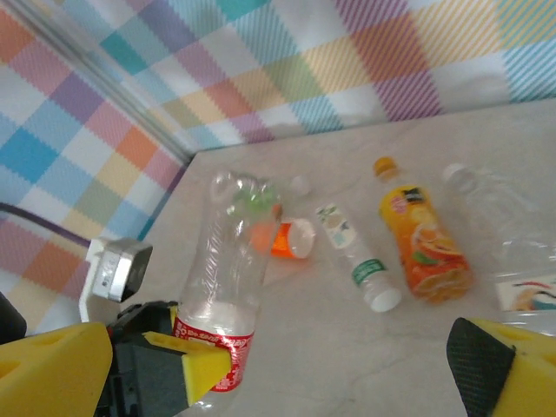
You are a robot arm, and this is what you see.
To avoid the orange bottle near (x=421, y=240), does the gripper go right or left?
Left.

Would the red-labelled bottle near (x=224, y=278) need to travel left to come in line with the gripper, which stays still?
No.

